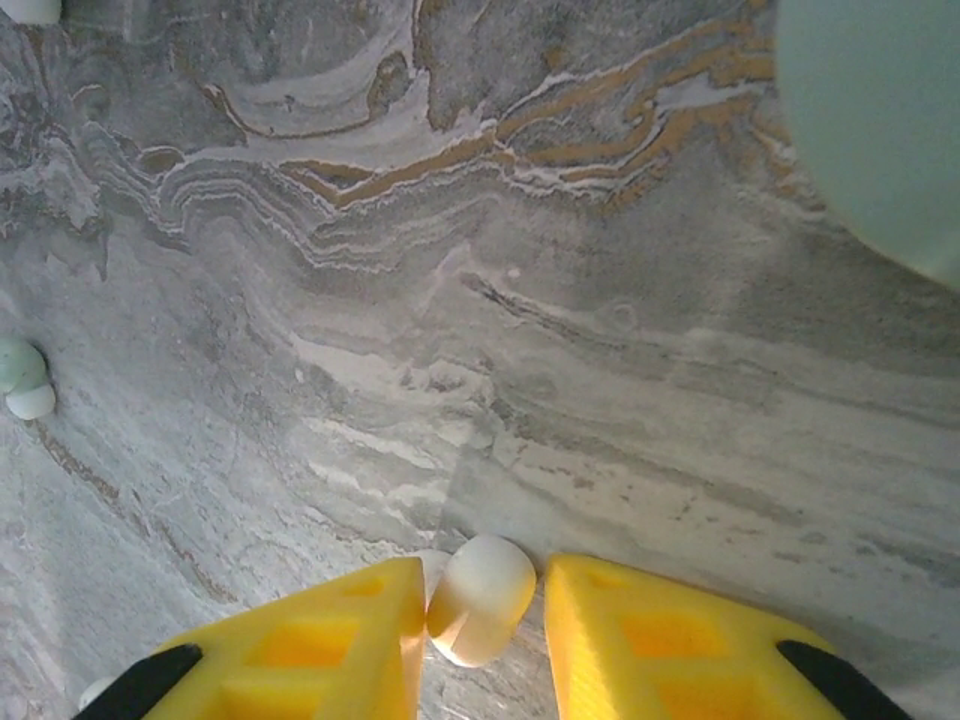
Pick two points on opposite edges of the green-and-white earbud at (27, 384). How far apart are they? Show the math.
True size ≈ 2.3 cm
Edge pixels: (27, 342), (27, 419)
Apparent size = 419 − 342 = 77 px
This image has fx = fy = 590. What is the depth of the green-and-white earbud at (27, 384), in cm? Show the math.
Distance = focal length × true size ÷ apparent size = 590 × 2.3 ÷ 77 = 17.6 cm
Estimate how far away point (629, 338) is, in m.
0.078
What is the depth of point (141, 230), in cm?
13.4
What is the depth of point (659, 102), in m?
0.069
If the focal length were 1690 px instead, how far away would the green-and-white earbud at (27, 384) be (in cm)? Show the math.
Distance = focal length × true size ÷ apparent size = 1690 × 2.3 ÷ 77 = 50.5 cm
